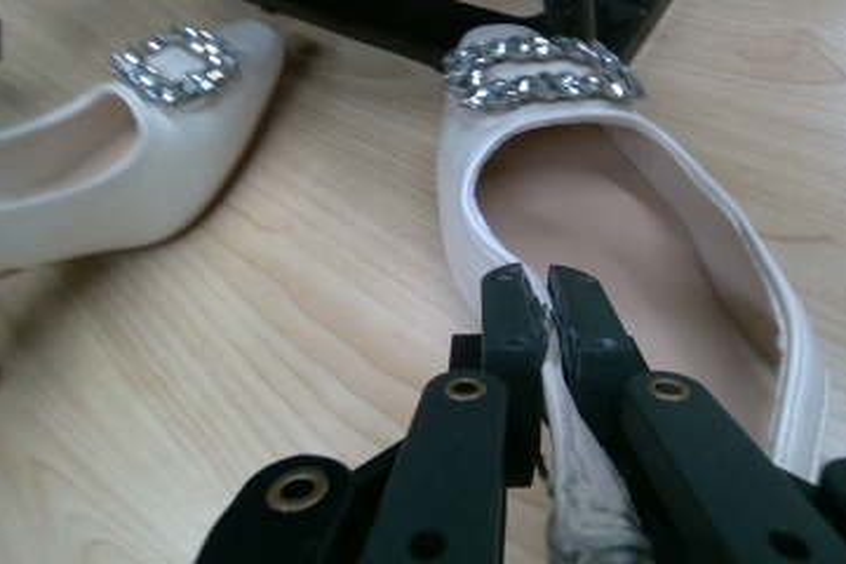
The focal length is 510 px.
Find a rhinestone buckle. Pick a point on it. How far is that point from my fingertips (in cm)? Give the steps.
Where the fingertips would meet: at (535, 311), depth ≈ 11.2 cm
Rhinestone buckle: at (168, 90), depth ≈ 20.0 cm
Forward = object depth − fingertip depth = 20.0 − 11.2 = 8.8 cm
Right of the fingertips ≈ -13.8 cm
Down from the fingertips ≈ -8.2 cm
Total distance = √(forward² + right² + down²) = √(8.8² + (-13.8)² + (-8.2)²) = 18.3 cm
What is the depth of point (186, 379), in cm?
19.9
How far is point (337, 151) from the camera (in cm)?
22.6
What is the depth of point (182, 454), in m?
0.187
